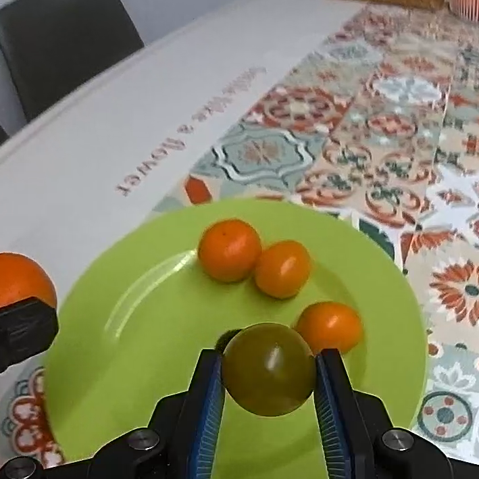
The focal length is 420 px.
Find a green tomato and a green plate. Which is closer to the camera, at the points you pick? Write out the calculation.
Green tomato: pixel (268, 367), depth ≈ 10.9 cm
Green plate: pixel (144, 309), depth ≈ 25.7 cm
Comparison: 10.9 < 25.7
Answer: green tomato
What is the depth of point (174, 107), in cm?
45.9
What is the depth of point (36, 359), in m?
0.241
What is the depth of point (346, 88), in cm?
45.5
